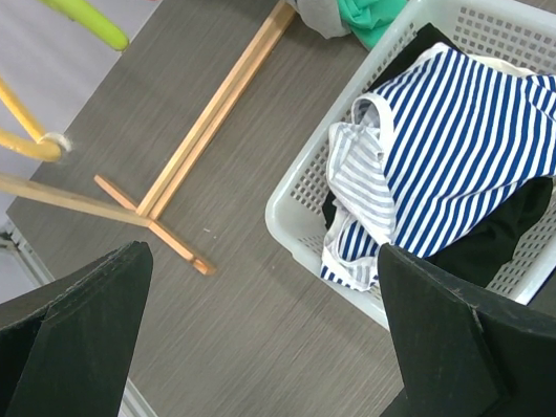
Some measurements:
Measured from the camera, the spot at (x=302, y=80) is 0.606 metres away.
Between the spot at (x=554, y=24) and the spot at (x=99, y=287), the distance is 0.480 metres.
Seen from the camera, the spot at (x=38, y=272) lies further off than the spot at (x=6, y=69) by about 0.104 metres.
